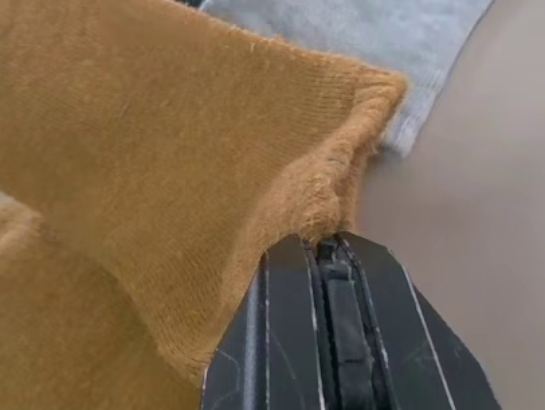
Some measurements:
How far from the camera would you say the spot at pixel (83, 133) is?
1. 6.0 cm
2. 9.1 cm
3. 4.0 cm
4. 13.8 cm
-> 4
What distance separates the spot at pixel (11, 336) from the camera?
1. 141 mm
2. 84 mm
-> 1
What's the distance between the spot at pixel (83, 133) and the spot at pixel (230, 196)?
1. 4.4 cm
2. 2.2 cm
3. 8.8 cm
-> 1
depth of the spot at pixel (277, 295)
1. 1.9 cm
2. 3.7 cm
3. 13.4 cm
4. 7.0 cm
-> 4
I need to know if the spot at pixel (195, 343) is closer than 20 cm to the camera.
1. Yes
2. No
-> 1
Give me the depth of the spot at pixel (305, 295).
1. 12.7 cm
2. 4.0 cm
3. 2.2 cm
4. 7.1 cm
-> 4
